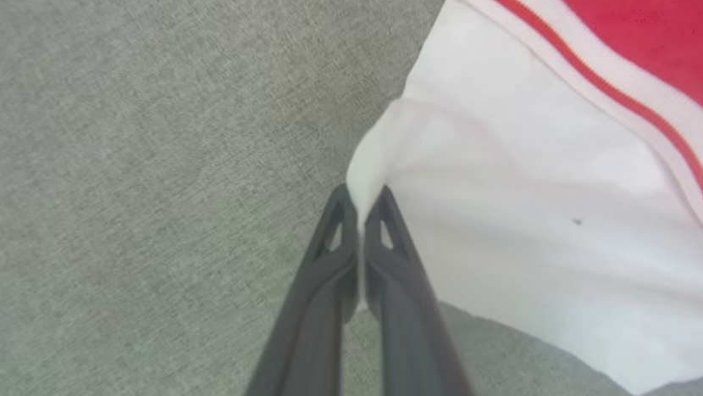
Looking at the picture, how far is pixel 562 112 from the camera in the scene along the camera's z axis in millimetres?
123

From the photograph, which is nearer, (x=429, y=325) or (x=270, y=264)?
(x=429, y=325)

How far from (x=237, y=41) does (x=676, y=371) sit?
17.6cm

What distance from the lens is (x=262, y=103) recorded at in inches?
5.55

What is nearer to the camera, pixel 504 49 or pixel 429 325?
pixel 429 325

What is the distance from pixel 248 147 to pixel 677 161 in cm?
13.6

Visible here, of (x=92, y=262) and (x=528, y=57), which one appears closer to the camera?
(x=528, y=57)

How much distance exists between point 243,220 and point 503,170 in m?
0.086

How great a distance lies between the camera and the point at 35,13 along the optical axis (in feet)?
0.504

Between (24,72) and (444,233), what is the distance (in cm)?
16.3

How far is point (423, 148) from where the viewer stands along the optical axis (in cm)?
12.2

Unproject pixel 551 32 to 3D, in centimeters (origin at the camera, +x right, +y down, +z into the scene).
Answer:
(6.4, -5.3, 12.5)

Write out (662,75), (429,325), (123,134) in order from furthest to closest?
(123,134) > (662,75) > (429,325)

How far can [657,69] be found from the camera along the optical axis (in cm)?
11.9

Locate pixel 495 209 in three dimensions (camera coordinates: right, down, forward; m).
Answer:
(0.042, 0.003, 0.120)

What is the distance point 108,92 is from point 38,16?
0.146ft

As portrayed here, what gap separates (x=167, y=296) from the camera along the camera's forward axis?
147 millimetres

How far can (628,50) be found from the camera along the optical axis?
12.1 cm

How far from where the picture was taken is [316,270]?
0.079m

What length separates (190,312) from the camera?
146 millimetres

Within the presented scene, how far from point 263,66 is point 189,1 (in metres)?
0.037

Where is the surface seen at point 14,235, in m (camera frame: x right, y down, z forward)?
(-0.122, 0.013, 0.154)

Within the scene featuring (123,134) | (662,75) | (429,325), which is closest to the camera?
(429,325)
